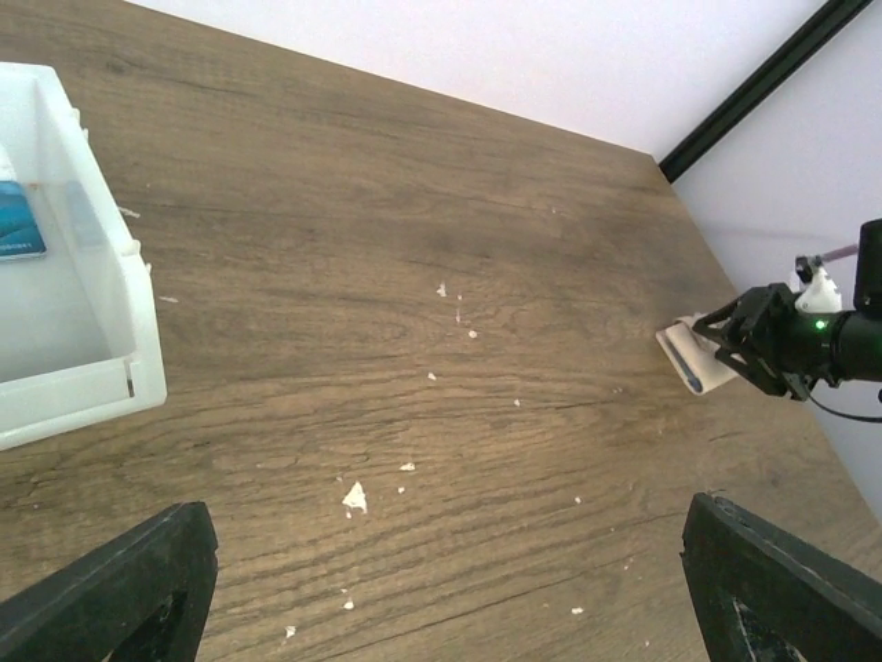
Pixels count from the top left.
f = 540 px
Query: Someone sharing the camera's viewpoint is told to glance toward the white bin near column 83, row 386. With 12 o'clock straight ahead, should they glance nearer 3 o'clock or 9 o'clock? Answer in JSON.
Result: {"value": "9 o'clock"}
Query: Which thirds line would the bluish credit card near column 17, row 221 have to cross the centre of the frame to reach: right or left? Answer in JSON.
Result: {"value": "right"}
